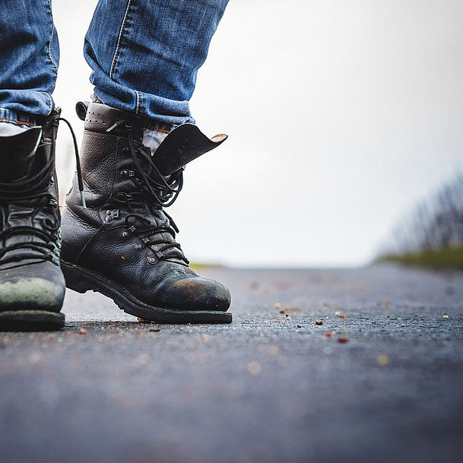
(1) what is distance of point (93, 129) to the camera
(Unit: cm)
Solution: Point (93, 129) sits about 119.4 cm away.
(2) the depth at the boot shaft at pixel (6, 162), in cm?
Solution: Roughly 107.7 cm from the viewpoint.
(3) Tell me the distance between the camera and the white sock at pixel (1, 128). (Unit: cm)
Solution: The depth is 106.4 cm.
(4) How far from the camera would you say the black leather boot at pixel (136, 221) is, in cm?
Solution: It's 117.9 cm away.
